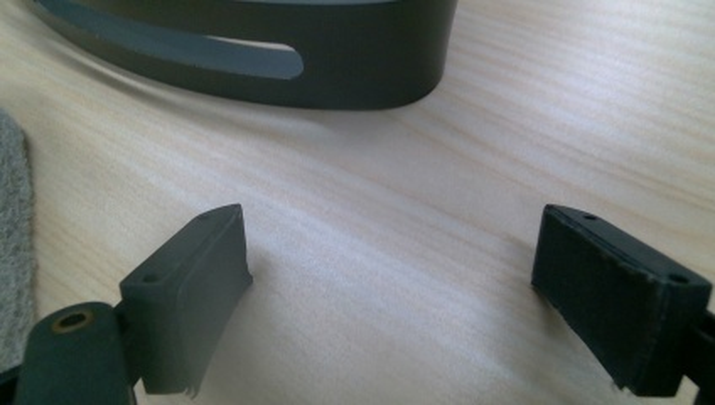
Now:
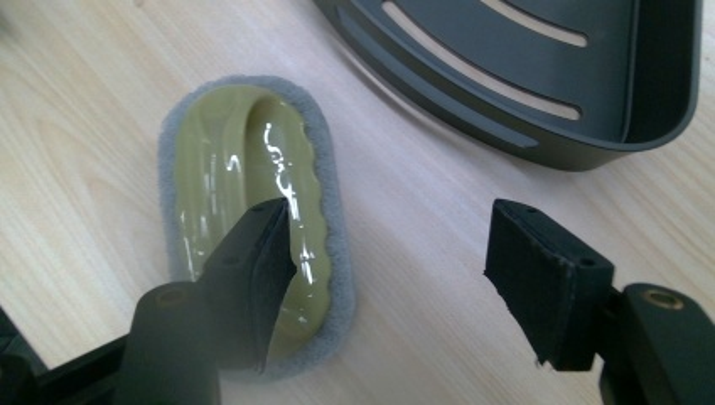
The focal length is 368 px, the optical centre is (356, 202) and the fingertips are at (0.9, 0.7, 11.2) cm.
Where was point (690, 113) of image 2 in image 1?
out of view
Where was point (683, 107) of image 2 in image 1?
out of view
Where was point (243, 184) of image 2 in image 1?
out of view
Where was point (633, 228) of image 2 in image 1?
[500, 156]
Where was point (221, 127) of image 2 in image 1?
out of view
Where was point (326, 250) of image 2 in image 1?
out of view
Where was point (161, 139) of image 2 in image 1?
out of view
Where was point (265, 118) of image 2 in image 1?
out of view
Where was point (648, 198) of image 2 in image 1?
[504, 116]
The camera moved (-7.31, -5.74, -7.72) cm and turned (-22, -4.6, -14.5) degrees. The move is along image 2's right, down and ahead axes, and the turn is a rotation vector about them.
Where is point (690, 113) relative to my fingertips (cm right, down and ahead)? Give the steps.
Same point in image 1: out of view, so can't triangulate
Estimated depth ≈ 14.8 cm
Right of the camera ≈ 13.6 cm
Down from the camera ≈ -3.6 cm
Offset = (right, down, depth) - fingertips = (13.6, -3.6, 14.8) - (0.9, 0.7, 11.2) = (12.7, -4.3, 3.6) cm
Would closing now pinch that exact spot? no
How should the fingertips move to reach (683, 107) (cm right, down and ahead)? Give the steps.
Same point in image 1: out of view, so can't triangulate
Estimated depth ≈ 15.1 cm
Right of the camera ≈ 13.6 cm
Down from the camera ≈ -3.9 cm
Offset = (right, down, depth) - fingertips = (13.6, -3.9, 15.1) - (0.9, 0.7, 11.2) = (12.7, -4.6, 3.9) cm
Would closing now pinch that exact spot? no
